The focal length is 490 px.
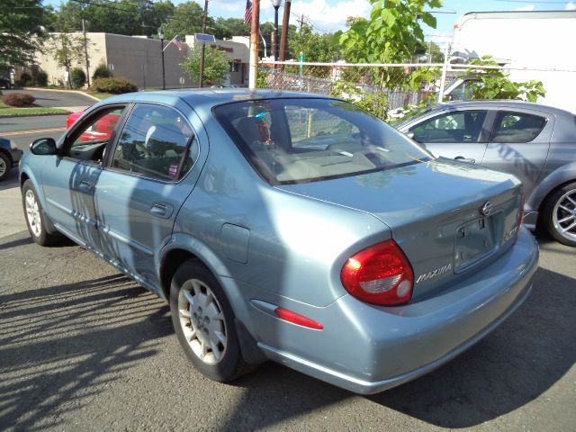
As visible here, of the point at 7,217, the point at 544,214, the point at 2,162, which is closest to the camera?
the point at 544,214

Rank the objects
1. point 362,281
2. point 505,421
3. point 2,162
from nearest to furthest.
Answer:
point 362,281 < point 505,421 < point 2,162

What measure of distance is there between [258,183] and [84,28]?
5571 centimetres

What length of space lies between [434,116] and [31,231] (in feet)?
15.5

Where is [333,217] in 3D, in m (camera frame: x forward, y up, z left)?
(2.15, -0.01, -0.20)

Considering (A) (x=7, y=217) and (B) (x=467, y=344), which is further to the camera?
(A) (x=7, y=217)

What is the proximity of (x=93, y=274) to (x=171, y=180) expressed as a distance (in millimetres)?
1935

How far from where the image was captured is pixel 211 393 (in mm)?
2746

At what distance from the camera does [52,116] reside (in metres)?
25.3

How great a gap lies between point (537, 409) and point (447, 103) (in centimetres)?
415

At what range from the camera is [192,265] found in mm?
2791

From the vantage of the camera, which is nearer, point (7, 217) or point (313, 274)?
point (313, 274)

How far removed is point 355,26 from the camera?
851 cm

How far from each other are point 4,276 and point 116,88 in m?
43.7

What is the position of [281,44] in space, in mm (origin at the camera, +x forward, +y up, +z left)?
(17391, 6130, 241)

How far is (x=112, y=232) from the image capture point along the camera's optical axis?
11.7 ft

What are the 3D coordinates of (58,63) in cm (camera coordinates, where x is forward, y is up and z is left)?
(5081, 1594, 2393)

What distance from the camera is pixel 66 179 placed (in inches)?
163

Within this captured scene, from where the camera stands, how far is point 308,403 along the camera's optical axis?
8.70 ft

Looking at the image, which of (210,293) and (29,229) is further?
(29,229)

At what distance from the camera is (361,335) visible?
203cm

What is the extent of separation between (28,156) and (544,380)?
5004 millimetres

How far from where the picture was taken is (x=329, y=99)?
3715 mm
